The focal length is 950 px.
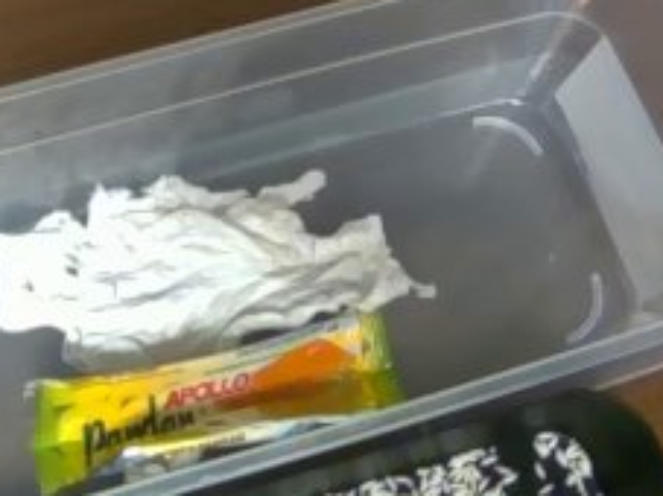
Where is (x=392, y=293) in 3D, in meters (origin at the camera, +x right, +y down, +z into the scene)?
(0.022, 0.017, 0.368)

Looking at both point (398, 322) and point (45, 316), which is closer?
point (45, 316)

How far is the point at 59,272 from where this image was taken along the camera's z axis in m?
0.361

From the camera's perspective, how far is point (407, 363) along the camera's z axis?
38.2cm

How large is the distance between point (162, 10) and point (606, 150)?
20.1cm

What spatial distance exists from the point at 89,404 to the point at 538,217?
0.200 meters

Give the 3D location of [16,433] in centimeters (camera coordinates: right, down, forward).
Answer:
(-11.9, 7.0, 35.2)

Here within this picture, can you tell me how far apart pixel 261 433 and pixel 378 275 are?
0.076m

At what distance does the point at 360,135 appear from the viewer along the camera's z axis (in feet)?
1.317

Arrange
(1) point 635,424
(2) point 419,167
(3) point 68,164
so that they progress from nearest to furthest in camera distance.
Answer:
(3) point 68,164, (1) point 635,424, (2) point 419,167

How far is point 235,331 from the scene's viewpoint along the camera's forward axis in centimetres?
36.1

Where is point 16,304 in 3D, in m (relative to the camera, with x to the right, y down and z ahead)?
(-0.123, 0.022, 0.359)

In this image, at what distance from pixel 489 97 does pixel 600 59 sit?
0.183 feet

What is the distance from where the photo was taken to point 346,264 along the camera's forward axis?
0.367m

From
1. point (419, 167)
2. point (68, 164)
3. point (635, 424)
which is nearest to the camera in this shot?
point (68, 164)

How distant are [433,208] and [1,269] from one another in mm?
178

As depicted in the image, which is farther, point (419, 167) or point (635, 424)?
point (419, 167)

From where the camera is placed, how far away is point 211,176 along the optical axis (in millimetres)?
381

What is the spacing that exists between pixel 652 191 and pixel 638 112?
2.9cm

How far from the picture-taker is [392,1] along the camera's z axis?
1.068ft

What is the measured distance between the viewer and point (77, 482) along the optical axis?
0.326 meters

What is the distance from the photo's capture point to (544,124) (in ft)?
1.363

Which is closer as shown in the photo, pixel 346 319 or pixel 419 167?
pixel 346 319
